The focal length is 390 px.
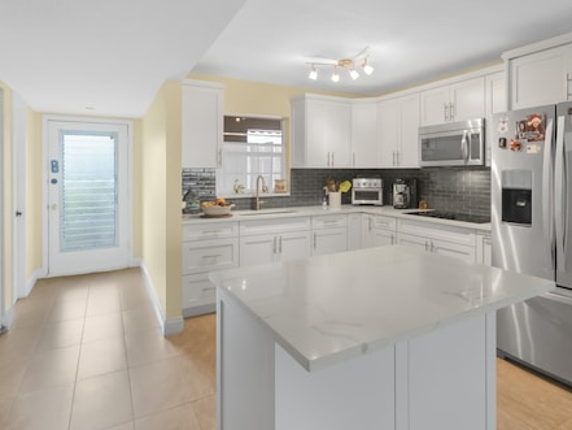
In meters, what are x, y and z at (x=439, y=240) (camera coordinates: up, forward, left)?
(-0.23, 3.47, -1.42)

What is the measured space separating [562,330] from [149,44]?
3.08 m

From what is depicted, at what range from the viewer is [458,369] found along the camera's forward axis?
1551 millimetres

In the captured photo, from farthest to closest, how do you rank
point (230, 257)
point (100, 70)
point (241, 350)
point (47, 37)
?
point (230, 257), point (100, 70), point (47, 37), point (241, 350)

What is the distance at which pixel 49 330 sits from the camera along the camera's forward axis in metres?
3.64

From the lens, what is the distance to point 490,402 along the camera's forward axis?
1.68 m

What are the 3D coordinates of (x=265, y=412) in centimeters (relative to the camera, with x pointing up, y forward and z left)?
(-62, 129, 6)

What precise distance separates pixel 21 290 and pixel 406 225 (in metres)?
4.06

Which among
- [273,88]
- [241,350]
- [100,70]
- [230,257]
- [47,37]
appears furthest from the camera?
[273,88]

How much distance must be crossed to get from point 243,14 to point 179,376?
98.2 inches

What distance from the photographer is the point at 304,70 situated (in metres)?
3.92

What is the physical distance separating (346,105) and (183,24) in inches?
117

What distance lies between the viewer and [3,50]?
8.32ft

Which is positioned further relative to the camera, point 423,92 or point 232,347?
point 423,92

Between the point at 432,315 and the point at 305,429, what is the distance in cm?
53

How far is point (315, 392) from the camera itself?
1256mm

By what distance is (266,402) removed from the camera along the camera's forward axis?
1.28m

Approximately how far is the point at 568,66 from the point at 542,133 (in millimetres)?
504

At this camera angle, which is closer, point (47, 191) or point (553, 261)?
point (553, 261)

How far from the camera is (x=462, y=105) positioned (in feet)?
11.6

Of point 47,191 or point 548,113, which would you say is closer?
point 548,113

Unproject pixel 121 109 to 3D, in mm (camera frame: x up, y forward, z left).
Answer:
(1263, 4718, 1931)

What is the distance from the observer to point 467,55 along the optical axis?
326 cm
